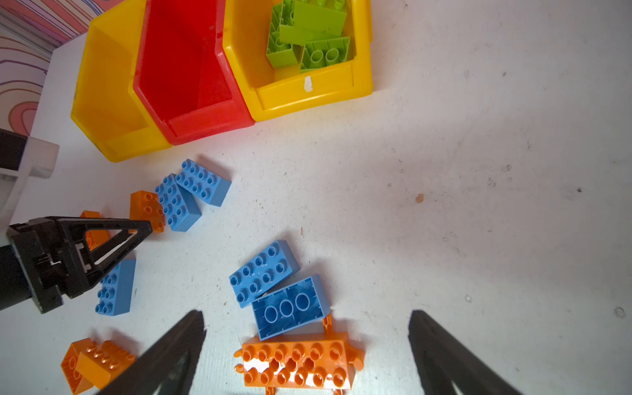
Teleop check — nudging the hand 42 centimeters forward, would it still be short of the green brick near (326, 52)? No.
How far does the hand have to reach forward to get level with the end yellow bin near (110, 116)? Roughly 26.9 centimeters.
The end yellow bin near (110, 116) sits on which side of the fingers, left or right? Left.
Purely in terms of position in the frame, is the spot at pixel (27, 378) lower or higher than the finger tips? Lower.
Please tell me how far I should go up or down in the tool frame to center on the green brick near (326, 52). 11.1 centimeters up.
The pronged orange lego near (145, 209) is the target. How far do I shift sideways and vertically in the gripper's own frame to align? 20.4 centimeters to the left, 4.9 centimeters down.
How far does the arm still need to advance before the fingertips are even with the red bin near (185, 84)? Roughly 26.4 centimeters.
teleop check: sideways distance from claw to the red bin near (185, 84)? 16.5 centimeters to the left.
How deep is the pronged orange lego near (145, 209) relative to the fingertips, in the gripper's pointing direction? Roughly 17.8 centimeters.
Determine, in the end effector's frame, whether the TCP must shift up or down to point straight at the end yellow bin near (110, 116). Up.
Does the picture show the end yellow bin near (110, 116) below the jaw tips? No.
